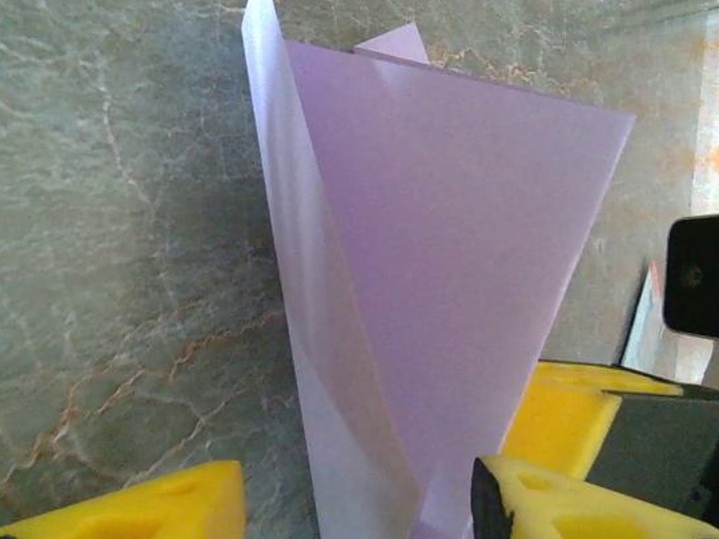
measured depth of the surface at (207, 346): 10.8 centimetres
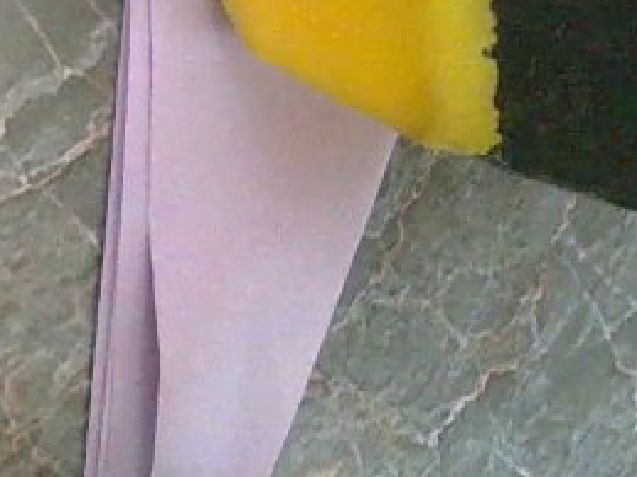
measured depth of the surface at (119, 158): 9.3 centimetres
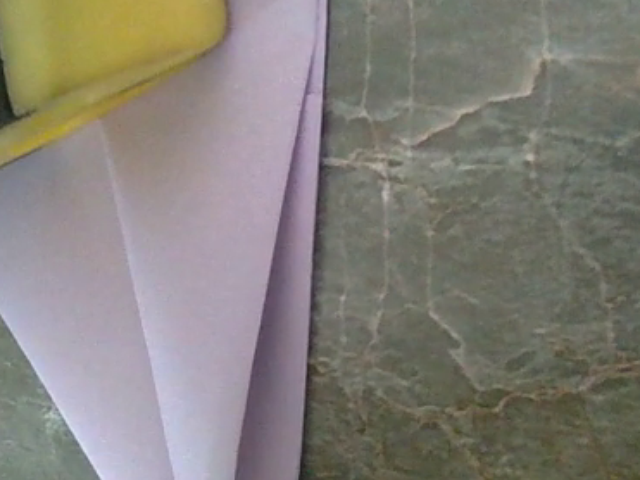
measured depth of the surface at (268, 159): 9.9 centimetres
